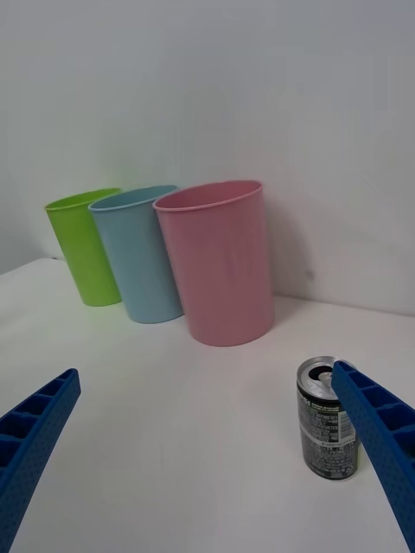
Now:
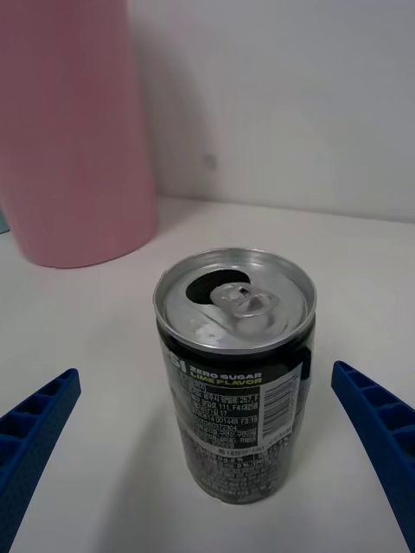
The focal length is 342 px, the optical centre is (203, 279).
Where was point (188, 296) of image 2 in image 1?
[309, 376]
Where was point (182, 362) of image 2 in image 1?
[308, 401]
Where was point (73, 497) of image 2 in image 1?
[248, 467]
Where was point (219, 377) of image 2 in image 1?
[322, 407]
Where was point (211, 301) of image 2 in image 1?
[318, 379]
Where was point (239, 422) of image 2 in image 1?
[330, 428]
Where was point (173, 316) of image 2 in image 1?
[304, 384]
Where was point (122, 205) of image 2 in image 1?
[256, 310]
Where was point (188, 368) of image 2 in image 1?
[311, 403]
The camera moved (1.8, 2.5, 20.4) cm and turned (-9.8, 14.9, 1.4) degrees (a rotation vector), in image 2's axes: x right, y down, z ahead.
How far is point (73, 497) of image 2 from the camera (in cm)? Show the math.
In image 1: (248, 467)
Lens distortion: too large to triangulate
Depth by eye ≈ 15.7 cm
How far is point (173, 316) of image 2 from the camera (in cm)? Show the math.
In image 1: (304, 384)
Lens distortion: small
With the camera's turn undone = (304, 384) rotated by (9.8, -14.9, -1.4) degrees = (212, 318)
Parallax in x = 212 - 173 = 39 px
Pixels from centre = 212 - 203 = 9 px
Depth = (focal length × move right - pixels from centre × move ahead) / parallax = (342 × 1.8 - 9 × 20.4) / 39 = (615.6 - 183.6) / 39 = 432 / 39 = 11.1 cm
